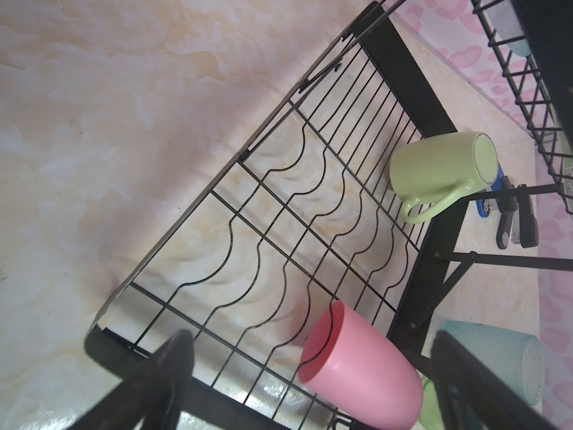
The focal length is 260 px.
Rotate the picture 90 degrees anticlockwise: which edge, top or bottom, is the pale-green mug now closer to?
Top.

If each object's y is its pixel distance from the top edge of the image, which is farther from zero, the pale-green mug or the translucent pink cup?
The translucent pink cup.

Cutting away the image from the bottom up, is the translucent pink cup gone before the pale-green mug?
Yes.

